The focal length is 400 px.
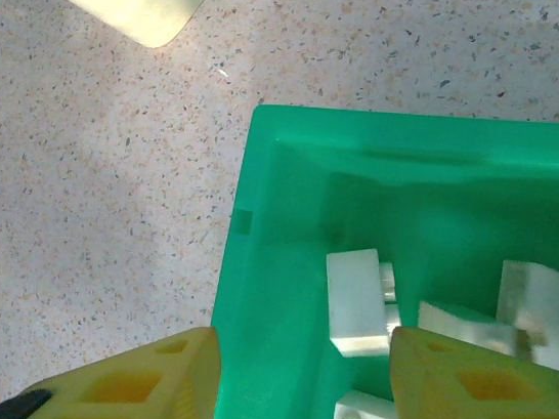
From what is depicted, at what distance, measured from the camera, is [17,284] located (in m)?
0.285

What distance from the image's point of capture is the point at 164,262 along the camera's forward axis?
230 mm

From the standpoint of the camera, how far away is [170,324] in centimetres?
22.3

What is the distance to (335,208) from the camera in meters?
0.168

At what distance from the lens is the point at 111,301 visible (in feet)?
0.800

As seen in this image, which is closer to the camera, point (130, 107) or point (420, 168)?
point (420, 168)

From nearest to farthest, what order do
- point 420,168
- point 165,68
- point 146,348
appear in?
point 146,348 < point 420,168 < point 165,68

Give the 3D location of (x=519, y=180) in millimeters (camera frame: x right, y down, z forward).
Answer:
(64, -8, 104)

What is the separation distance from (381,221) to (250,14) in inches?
5.51

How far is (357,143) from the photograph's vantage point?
105 millimetres

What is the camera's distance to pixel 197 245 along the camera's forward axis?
0.725 feet

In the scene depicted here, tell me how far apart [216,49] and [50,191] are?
0.154 meters

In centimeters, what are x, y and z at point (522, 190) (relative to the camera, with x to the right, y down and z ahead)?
(7.3, -0.6, 11.6)

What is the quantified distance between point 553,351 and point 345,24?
0.542 feet

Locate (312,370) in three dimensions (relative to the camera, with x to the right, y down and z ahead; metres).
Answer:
(0.015, 0.070, 0.175)

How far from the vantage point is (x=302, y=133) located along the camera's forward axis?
112mm

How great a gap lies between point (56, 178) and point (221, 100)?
13.9 cm

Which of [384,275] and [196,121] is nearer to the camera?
[384,275]

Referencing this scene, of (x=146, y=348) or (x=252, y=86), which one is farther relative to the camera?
(x=252, y=86)

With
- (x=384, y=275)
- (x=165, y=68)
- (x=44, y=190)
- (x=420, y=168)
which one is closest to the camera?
(x=420, y=168)

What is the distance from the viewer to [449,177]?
12.1 cm

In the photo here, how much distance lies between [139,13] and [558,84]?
8.32 inches

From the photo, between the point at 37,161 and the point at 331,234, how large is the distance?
235 mm
